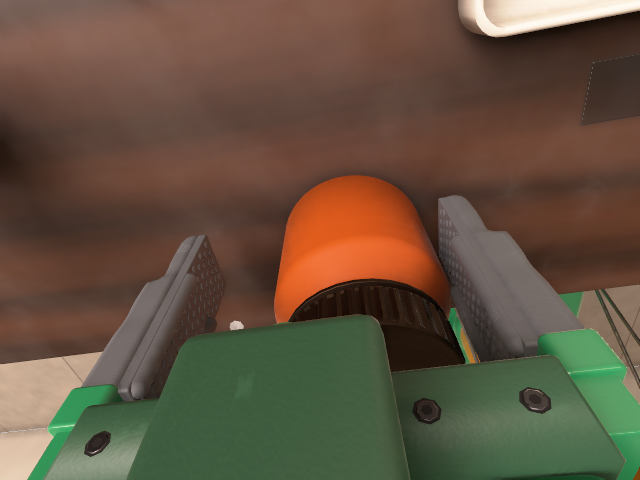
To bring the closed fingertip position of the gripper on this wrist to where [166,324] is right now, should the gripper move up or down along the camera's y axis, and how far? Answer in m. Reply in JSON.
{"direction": "down", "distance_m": 0.024}

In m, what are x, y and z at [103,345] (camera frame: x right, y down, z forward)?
(-0.135, 0.066, 0.231)

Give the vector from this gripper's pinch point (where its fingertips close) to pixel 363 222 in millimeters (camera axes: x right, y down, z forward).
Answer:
(13, -8, -29)

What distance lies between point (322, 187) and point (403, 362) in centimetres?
8.5

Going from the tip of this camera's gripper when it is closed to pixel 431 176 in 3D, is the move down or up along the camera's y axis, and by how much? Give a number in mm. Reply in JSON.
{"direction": "up", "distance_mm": 31}

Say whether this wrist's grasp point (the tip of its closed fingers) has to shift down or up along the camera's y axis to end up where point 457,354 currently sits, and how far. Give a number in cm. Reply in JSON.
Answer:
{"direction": "down", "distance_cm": 3.0}

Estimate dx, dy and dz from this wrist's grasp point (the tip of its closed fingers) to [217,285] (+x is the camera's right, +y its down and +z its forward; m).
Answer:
(-0.046, 0.018, 0.000)

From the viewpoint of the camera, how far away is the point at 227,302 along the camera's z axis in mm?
212

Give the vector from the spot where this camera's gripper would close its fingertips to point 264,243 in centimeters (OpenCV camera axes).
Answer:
(-3.0, 0.0, 3.2)

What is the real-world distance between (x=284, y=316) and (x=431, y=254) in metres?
0.056

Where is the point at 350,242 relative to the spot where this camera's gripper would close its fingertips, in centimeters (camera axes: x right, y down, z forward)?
(0.8, -0.1, -3.8)

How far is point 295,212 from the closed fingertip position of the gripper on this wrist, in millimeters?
20

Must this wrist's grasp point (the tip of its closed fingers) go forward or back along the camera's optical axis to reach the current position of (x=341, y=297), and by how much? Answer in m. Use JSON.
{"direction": "back", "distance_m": 0.051}

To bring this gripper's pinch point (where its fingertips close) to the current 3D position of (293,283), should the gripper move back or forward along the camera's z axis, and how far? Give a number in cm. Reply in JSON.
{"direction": "back", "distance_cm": 3.3}

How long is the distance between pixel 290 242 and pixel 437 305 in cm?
6.0

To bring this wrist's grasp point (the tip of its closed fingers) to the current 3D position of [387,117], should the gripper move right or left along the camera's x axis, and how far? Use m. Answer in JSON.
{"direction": "right", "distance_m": 0.026}

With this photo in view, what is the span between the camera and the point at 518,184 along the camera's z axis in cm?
17.2

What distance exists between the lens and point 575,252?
0.192 metres

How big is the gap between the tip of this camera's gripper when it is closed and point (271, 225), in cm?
3.8

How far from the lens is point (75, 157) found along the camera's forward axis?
0.545 ft
